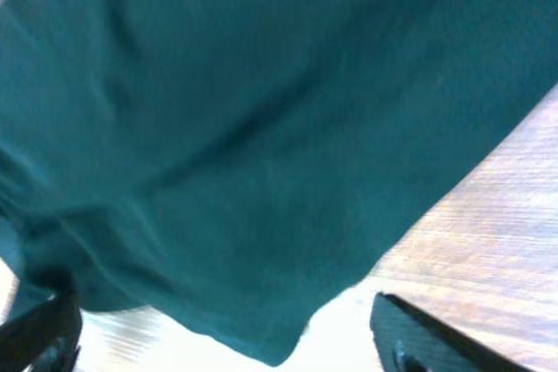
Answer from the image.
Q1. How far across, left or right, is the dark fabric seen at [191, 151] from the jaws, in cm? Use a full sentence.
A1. In the left-right direction, the dark fabric seen at [191, 151] is displaced from the claw by 2.4 cm left.

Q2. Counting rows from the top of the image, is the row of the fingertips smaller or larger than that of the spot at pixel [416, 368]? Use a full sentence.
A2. The row number is smaller for the fingertips.

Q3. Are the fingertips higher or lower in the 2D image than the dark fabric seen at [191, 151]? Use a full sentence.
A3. In the 2D image, the fingertips appear lower than the dark fabric seen at [191, 151].

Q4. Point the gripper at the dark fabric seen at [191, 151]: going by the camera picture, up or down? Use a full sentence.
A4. In the wrist camera image, pointing straight at the dark fabric seen at [191, 151] requires the gripper to move up.

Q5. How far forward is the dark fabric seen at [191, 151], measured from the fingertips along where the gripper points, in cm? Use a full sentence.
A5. The along-axis distance from the fingertips to the dark fabric seen at [191, 151] works out to 10.6 cm.

